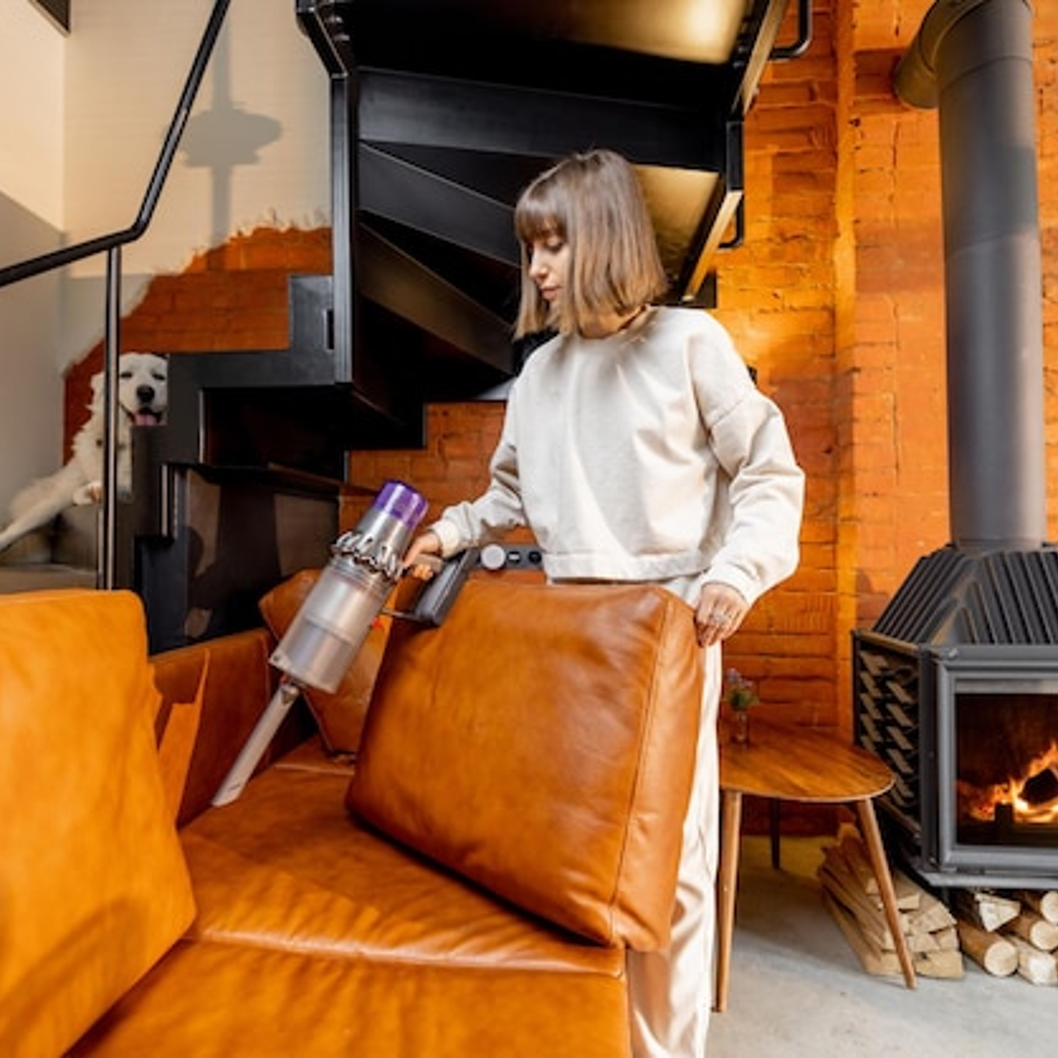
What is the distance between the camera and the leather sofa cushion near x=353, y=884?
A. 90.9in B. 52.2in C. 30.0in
B. 52.2in
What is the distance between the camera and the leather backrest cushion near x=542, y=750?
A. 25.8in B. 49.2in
B. 49.2in
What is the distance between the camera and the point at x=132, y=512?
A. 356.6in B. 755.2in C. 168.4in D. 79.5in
D. 79.5in
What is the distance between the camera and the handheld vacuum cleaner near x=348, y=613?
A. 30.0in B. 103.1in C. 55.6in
C. 55.6in
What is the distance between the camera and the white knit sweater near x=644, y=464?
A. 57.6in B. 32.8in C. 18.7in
A. 57.6in
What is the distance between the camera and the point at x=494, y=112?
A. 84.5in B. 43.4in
A. 84.5in
